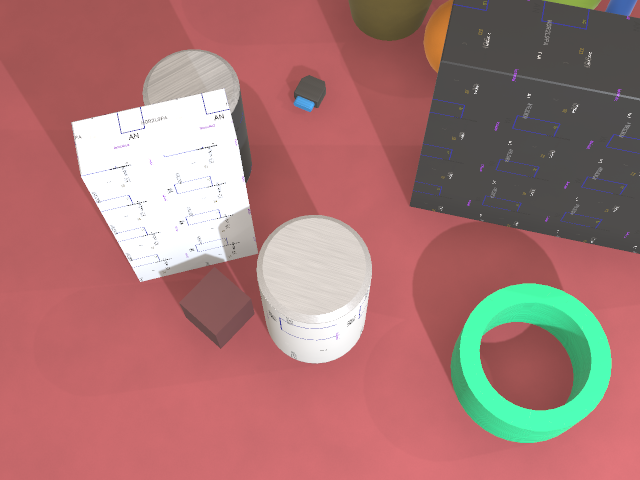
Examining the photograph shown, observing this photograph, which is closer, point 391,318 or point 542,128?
point 542,128

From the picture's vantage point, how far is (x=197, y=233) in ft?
2.09

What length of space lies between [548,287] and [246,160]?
24.2 cm

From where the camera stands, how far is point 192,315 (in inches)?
25.57

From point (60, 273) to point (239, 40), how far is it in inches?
9.71

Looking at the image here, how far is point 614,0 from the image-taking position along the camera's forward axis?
74.5 cm

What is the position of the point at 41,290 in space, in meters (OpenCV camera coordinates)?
(-0.211, 0.038, 0.692)

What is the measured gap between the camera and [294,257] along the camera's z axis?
584mm

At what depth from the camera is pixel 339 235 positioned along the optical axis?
58.9 cm

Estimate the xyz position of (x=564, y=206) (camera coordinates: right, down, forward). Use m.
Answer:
(0.176, -0.024, 0.657)

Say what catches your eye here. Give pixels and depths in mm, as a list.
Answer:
- box (169, 183): 559 mm

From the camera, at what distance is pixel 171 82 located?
2.029 feet

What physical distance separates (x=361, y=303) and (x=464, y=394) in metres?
0.11

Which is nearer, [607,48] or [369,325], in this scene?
[607,48]

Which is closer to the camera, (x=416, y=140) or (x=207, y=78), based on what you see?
(x=207, y=78)

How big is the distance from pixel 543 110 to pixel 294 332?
0.693 ft

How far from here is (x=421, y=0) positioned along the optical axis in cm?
71.7

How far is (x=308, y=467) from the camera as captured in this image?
64.3 centimetres
